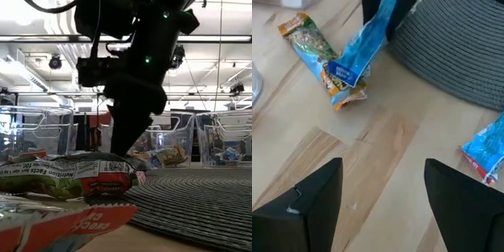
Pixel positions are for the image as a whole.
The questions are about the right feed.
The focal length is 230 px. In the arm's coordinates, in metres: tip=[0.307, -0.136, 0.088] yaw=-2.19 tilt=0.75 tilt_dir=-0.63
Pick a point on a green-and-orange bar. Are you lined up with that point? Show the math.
Green-and-orange bar: pixel (309, 42)
Where the gripper would land if lowered vertically: (374, 190)
Gap right in the picture ≈ -0.065 m
Gap up in the picture ≈ 0.144 m
Picture right, in the arm's axes = (cos(yaw), sin(yaw)) = (cos(-2.19), sin(-2.19)) = (-0.580, -0.814)
Picture up, in the arm's axes = (-sin(yaw), cos(yaw)) = (0.814, -0.580)
Move = gap right × picture right + gap up × picture up = -0.065 × (-0.580, -0.814) + 0.144 × (0.814, -0.580) = (0.155, -0.031) m
Target = tip + move = (0.307, -0.136) + (0.155, -0.031) = (0.462, -0.167) m
Distance to move = √(0.155² + (-0.031)²) = 0.158 m
Lined up (within 0.02 m)? 0.158 ≥ 0.02, so no
